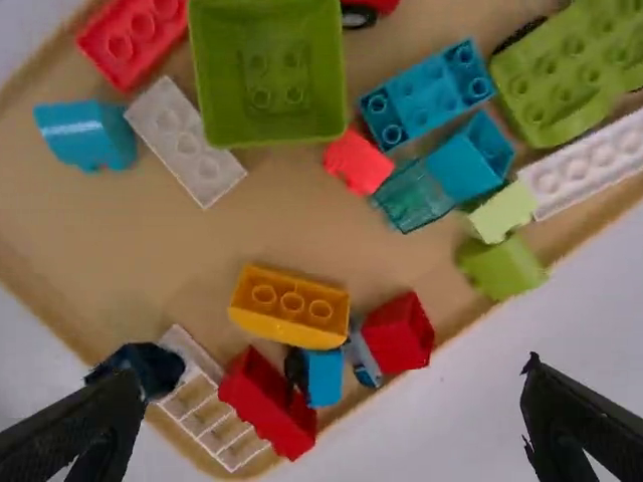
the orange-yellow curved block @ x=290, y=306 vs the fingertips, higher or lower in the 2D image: higher
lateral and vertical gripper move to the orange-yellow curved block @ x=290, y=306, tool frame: left 23 millimeters and down 56 millimeters
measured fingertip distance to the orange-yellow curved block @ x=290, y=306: 129 millimeters
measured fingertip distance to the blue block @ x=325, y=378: 129 millimeters
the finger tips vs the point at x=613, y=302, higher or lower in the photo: lower
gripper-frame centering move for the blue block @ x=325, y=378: left 3 millimeters and down 89 millimeters
